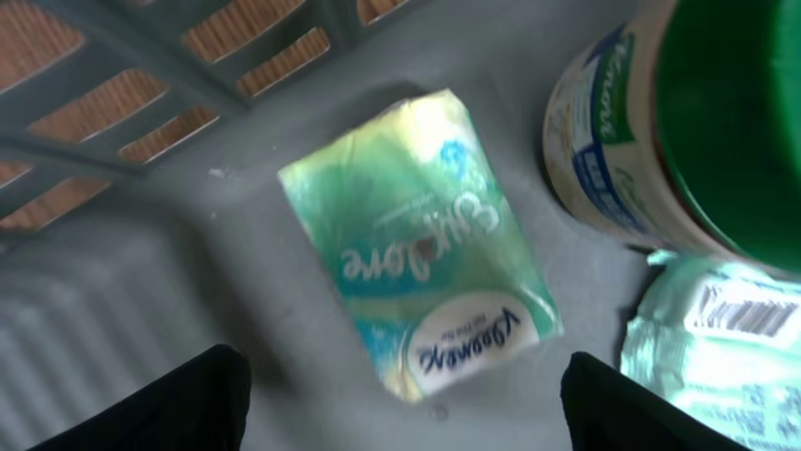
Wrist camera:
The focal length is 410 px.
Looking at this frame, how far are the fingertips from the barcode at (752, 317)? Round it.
Something like 10 centimetres.
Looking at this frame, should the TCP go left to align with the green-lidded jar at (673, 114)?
nope
